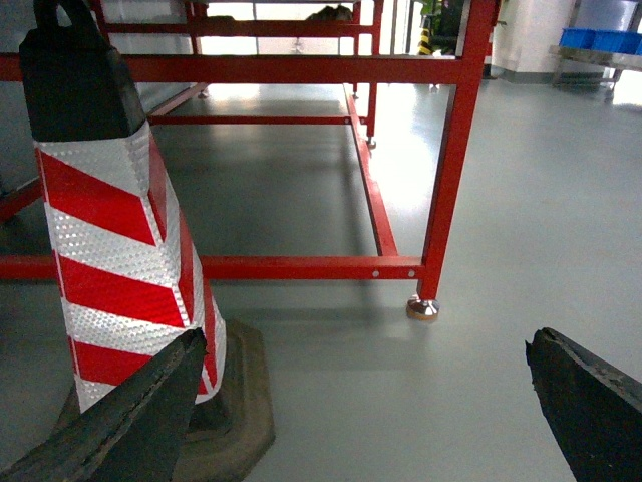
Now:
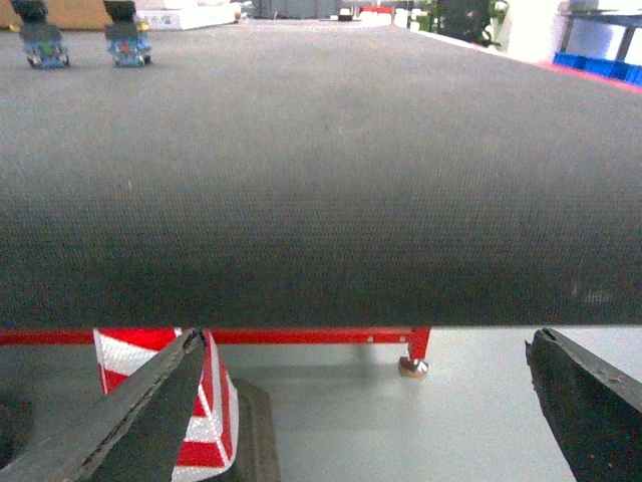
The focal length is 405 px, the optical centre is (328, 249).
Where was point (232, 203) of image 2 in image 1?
out of view
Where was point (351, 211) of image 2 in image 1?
out of view
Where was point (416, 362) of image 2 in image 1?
[426, 303]
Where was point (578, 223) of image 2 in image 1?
out of view
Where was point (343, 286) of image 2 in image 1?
out of view
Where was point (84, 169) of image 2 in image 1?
out of view
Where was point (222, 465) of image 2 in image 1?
[205, 393]
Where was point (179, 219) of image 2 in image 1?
out of view
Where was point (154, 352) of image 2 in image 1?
[120, 235]
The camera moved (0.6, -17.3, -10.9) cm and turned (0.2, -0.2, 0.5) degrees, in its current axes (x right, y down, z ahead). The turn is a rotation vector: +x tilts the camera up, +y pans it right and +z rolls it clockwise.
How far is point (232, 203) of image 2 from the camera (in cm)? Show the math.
Match in image 1: out of view, so can't triangulate
Depth ~ 16.7 cm
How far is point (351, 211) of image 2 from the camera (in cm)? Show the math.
Match in image 1: out of view, so can't triangulate
Depth ~ 17.3 cm
